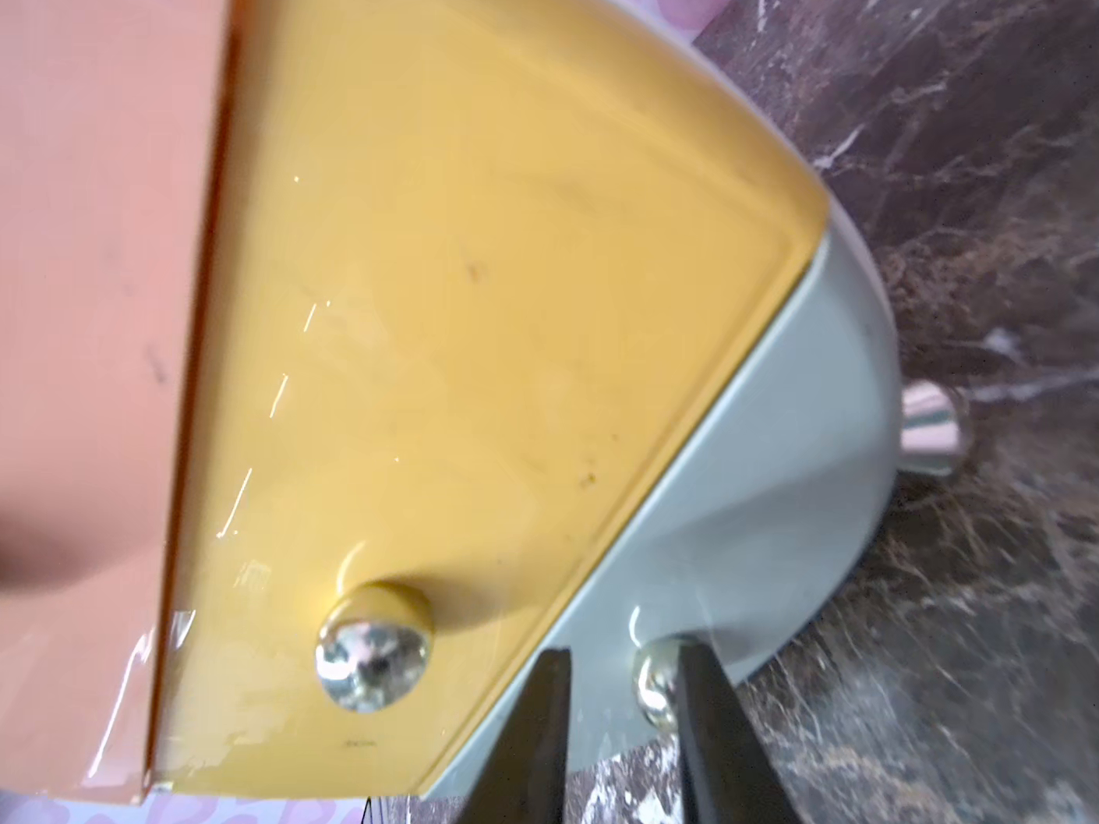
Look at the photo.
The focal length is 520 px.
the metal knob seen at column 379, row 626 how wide I'd put it at 2.2 cm.
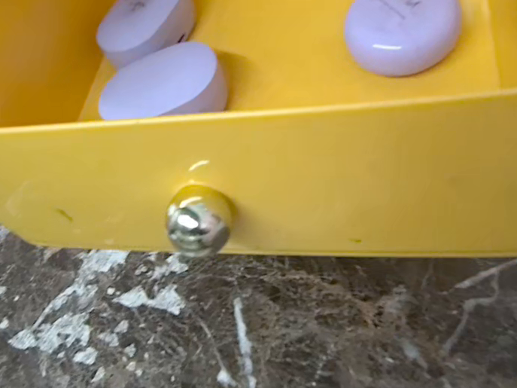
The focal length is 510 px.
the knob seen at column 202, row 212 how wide I'd put it at 2.1 cm.
